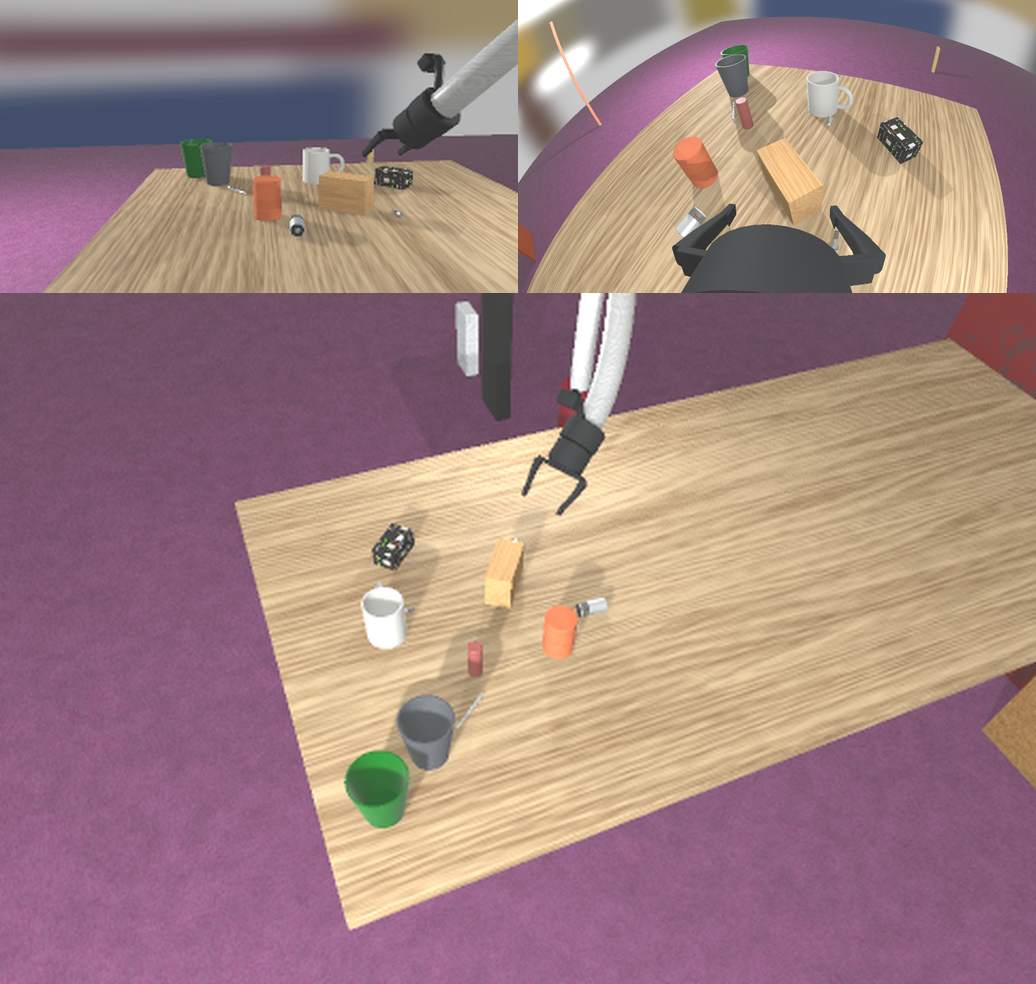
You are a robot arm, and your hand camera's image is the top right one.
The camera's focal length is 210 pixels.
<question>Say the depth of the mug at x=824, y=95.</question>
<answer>39.9cm</answer>
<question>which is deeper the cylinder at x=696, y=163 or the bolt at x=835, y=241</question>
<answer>The cylinder</answer>
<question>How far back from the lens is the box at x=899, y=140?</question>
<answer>31.1cm</answer>
